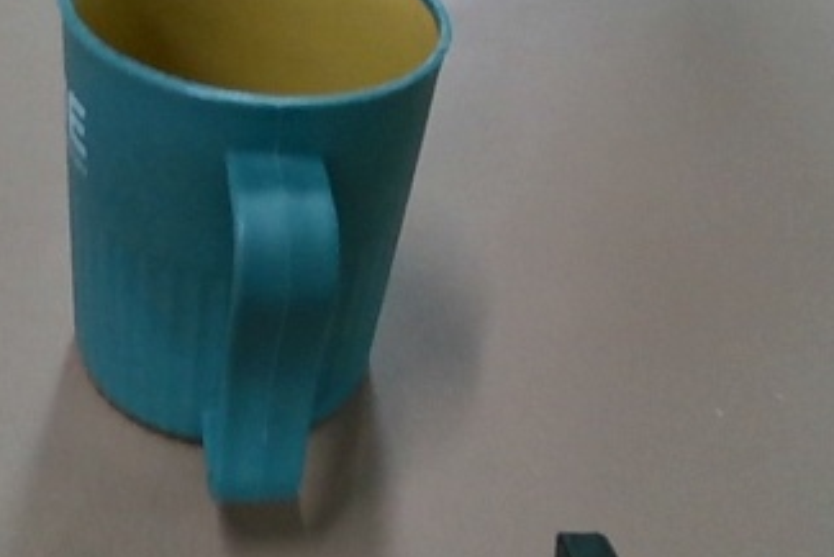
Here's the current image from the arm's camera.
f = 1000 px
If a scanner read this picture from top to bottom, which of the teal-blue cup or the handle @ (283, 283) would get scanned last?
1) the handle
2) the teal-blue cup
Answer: 1) the handle
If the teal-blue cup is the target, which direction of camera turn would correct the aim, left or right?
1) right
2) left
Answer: 2) left
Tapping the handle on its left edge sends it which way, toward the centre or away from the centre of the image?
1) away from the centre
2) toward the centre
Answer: 2) toward the centre
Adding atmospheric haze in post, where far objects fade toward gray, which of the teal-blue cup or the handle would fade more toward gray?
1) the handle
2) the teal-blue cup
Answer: 2) the teal-blue cup
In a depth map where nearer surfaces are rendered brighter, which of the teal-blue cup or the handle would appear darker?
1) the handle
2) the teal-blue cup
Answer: 2) the teal-blue cup
